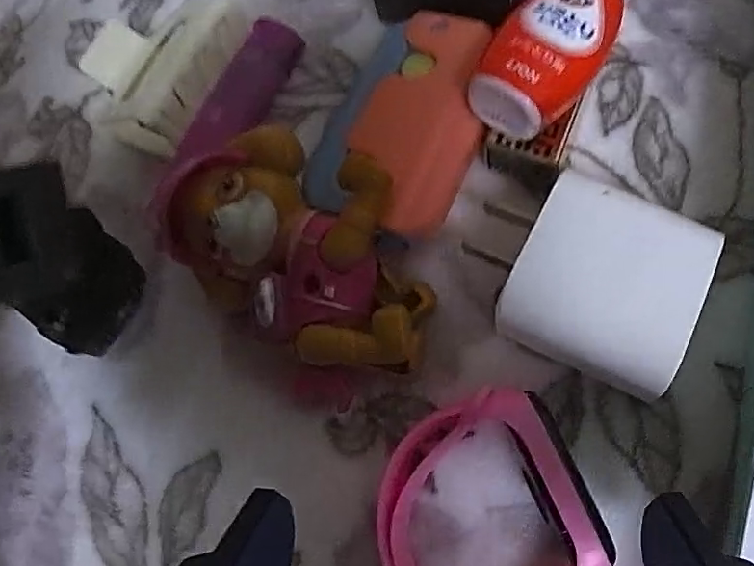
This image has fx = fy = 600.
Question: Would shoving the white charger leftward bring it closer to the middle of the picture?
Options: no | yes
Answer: yes

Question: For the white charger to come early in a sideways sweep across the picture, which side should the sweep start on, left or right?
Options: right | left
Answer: right

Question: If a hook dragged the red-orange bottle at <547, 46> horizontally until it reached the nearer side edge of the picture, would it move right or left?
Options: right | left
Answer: right

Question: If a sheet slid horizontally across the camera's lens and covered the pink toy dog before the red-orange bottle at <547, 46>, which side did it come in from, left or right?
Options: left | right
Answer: left

